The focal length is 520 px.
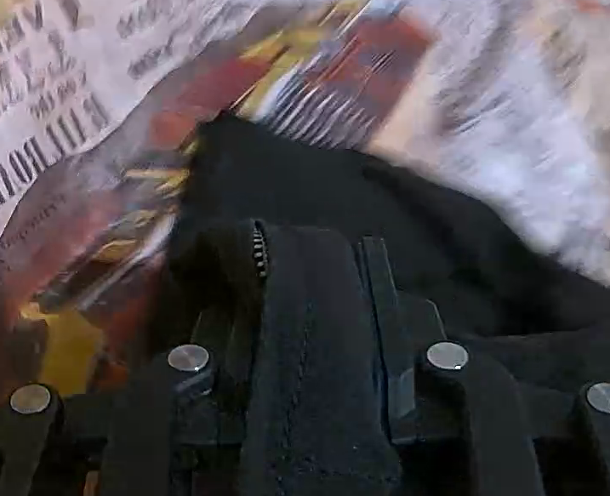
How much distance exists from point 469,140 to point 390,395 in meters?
0.240

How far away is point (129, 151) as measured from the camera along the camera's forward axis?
20.3 cm

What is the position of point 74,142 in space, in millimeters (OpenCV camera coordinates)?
(-93, -39, 192)

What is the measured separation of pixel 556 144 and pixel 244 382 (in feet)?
0.915

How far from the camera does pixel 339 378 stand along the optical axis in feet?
0.282

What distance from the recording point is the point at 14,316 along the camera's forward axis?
0.174 metres

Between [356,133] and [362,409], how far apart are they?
0.692ft

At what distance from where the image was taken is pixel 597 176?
29.8 cm

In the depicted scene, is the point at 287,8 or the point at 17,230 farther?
the point at 287,8

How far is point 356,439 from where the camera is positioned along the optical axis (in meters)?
0.078

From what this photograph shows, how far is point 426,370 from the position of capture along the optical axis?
8.4 centimetres

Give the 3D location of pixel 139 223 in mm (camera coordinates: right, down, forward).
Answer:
(-66, -8, 204)

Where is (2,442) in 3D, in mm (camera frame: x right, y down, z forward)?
(-45, 33, 67)

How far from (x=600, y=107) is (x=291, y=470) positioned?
53.4cm

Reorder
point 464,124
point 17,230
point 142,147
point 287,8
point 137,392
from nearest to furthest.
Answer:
point 137,392
point 17,230
point 142,147
point 287,8
point 464,124

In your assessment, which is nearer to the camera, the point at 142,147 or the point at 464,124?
the point at 142,147

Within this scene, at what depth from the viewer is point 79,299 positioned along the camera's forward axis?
0.188 m

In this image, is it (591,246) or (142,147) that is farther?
(591,246)

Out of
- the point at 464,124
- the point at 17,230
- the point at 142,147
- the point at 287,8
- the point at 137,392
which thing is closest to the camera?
the point at 137,392

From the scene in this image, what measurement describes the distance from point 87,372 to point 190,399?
0.118m

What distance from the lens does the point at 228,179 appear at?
0.206 m

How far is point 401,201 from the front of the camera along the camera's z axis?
227mm

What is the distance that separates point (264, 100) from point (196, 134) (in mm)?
42
